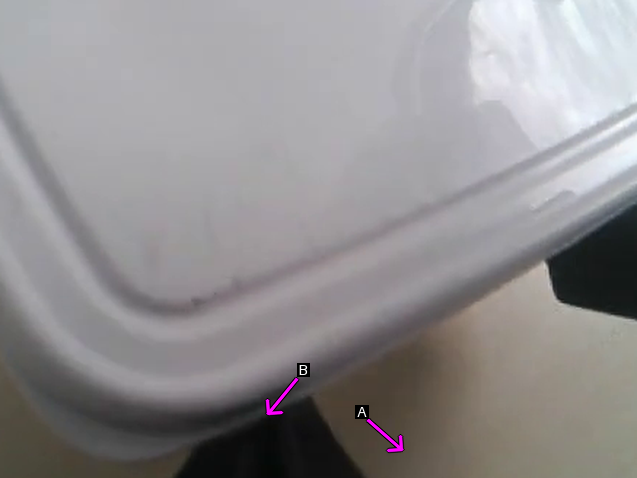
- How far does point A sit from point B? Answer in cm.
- About 8.2 cm, straight-line.
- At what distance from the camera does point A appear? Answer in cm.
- About 17.5 cm.
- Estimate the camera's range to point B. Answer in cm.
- Somewhere near 10.2 cm.
